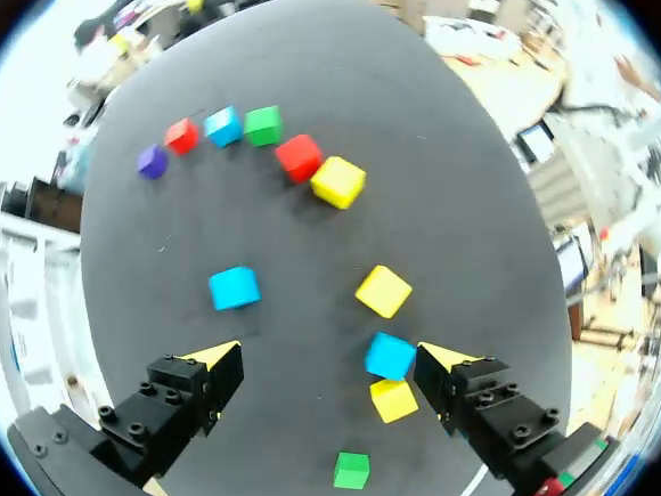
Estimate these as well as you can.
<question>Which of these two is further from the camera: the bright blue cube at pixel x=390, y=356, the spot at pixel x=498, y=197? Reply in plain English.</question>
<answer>Of the bright blue cube at pixel x=390, y=356 and the spot at pixel x=498, y=197, the one sitting further away is the spot at pixel x=498, y=197.</answer>
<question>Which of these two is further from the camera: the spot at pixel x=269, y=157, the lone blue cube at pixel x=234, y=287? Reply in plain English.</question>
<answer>Of the spot at pixel x=269, y=157 and the lone blue cube at pixel x=234, y=287, the one sitting further away is the spot at pixel x=269, y=157.</answer>
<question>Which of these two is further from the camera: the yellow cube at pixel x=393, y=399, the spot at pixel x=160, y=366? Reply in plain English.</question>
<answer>Of the yellow cube at pixel x=393, y=399 and the spot at pixel x=160, y=366, the one sitting further away is the yellow cube at pixel x=393, y=399.</answer>
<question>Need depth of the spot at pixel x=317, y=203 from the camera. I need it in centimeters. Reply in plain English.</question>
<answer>The camera is separated from the spot at pixel x=317, y=203 by 22.7 centimeters.</answer>
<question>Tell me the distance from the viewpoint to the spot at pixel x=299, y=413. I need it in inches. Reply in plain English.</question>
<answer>The range from the camera to the spot at pixel x=299, y=413 is 7.6 inches.</answer>
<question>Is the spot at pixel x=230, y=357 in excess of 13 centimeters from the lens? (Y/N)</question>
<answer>N.</answer>
